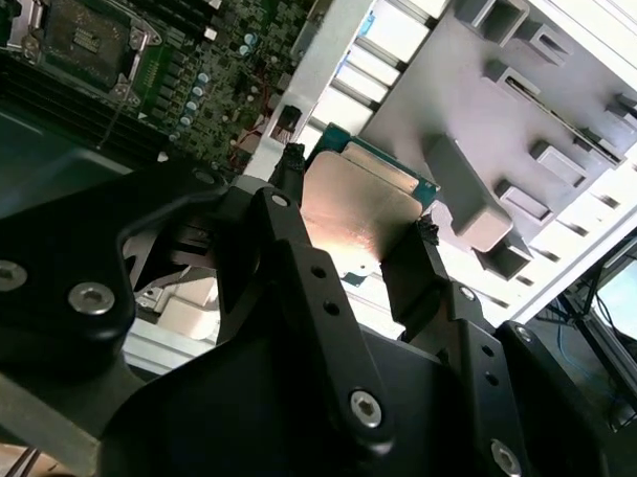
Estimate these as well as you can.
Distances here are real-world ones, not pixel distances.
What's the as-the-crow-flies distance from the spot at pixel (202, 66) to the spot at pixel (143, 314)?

19.8 cm

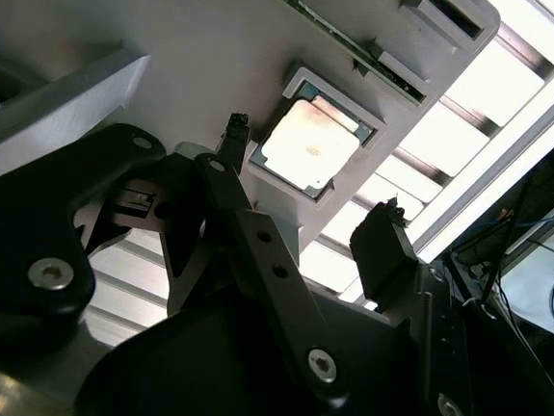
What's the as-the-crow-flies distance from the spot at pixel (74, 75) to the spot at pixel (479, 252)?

137.8 cm

